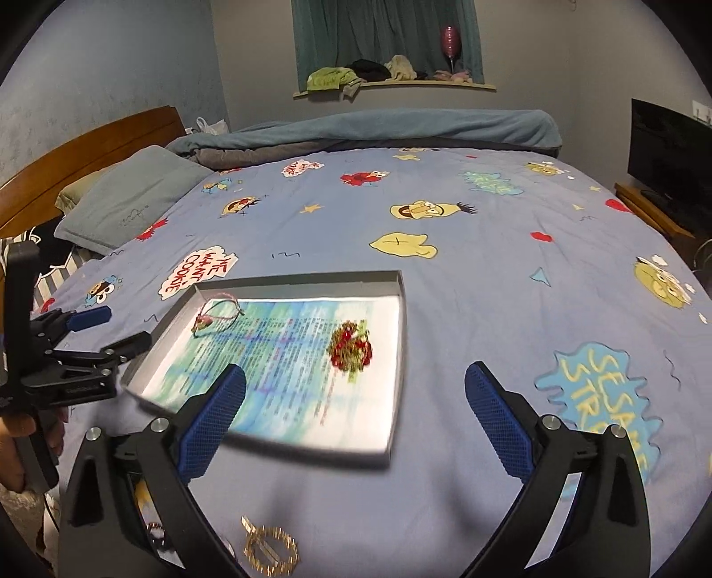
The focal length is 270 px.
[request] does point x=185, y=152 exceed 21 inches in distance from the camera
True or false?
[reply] true
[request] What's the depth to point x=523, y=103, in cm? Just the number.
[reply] 147
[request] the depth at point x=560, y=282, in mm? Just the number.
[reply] 271
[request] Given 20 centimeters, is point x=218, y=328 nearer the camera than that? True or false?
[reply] false
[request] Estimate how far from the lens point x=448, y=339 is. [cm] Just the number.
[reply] 24
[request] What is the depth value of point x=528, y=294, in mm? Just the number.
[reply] 270
